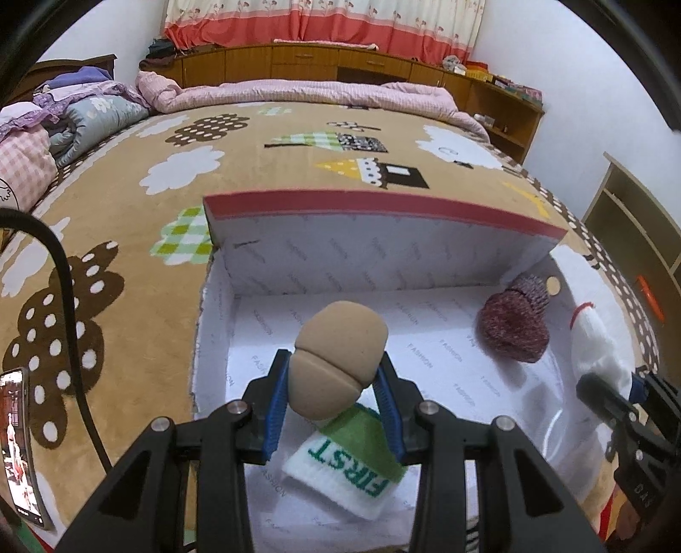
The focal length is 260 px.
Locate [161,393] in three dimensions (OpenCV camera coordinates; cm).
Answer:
(-11.2, 6.9, 13.8)

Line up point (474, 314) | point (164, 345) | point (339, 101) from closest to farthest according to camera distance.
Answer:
point (164, 345) < point (474, 314) < point (339, 101)

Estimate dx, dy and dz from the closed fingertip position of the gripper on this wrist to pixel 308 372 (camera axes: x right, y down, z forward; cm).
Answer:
(-0.8, -0.3, -3.1)

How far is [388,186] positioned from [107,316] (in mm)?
375

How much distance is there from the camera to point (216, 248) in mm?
142

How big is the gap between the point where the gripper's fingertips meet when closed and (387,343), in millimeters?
61

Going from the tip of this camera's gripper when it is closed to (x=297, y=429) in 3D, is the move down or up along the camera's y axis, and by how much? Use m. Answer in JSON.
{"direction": "down", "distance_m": 0.047}

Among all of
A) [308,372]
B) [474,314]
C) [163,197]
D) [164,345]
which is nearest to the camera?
[308,372]

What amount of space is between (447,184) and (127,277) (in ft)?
1.522

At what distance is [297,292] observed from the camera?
0.193 meters

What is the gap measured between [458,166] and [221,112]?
700 mm

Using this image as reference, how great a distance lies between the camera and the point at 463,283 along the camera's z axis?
0.695 feet

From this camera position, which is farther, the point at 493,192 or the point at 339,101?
the point at 339,101

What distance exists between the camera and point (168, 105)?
69.7 centimetres

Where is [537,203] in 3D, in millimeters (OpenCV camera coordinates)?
(458, -193, 414)

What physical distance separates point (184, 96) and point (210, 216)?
1.068 m

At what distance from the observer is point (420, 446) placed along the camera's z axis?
6.4 centimetres

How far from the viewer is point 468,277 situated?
8.12 inches

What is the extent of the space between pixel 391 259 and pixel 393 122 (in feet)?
2.213

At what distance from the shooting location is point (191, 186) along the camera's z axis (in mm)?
322

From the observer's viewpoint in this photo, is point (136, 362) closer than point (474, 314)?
Yes

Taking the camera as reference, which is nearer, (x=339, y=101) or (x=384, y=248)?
(x=384, y=248)

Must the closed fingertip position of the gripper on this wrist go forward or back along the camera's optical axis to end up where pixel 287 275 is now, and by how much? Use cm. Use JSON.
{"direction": "forward", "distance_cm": 4.6}

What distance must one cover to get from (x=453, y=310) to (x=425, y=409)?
0.144m

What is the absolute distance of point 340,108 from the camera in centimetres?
70.0

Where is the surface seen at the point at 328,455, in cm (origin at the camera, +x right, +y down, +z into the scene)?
(0.0, 7.8, 10.5)

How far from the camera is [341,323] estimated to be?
0.106 m
